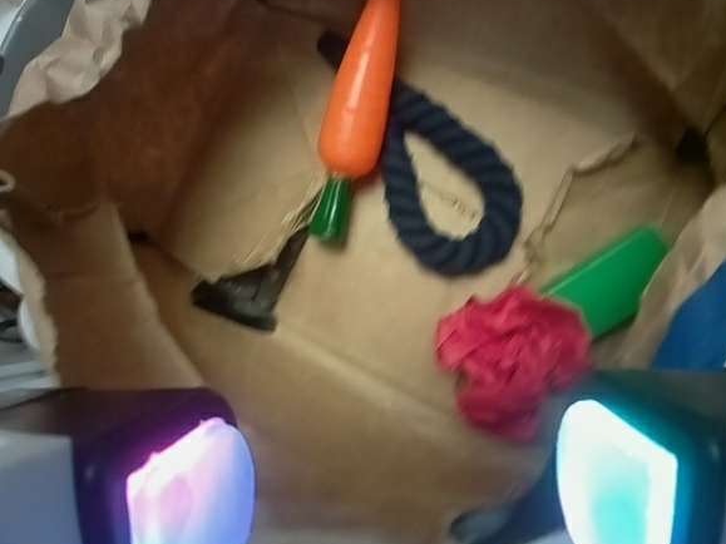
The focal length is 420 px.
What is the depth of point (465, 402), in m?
0.159
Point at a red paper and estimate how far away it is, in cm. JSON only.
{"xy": [514, 356], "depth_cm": 15.6}
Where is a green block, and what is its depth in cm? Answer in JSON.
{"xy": [611, 281], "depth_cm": 17.8}
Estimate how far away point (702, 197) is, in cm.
18.2
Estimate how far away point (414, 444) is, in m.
0.195
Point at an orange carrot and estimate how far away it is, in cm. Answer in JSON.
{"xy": [360, 87], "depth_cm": 18.5}
